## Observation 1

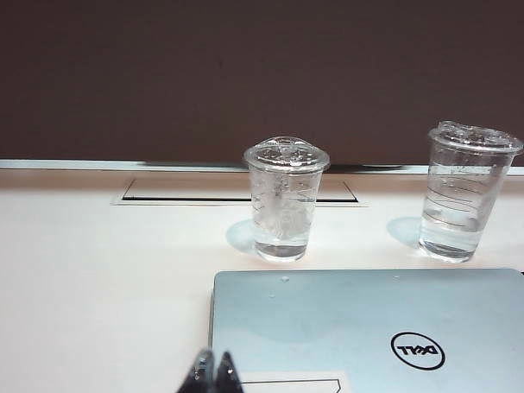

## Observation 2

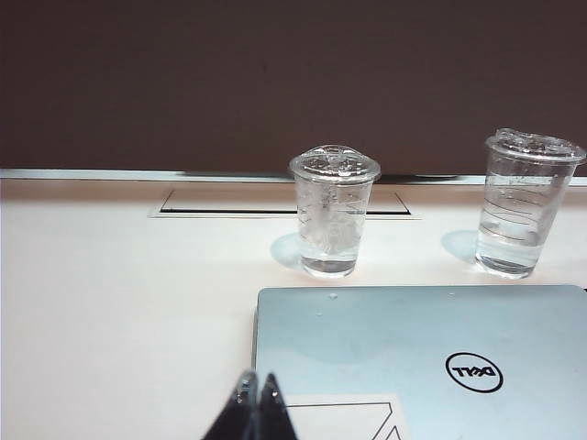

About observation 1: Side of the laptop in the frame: right.
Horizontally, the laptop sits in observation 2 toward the right.
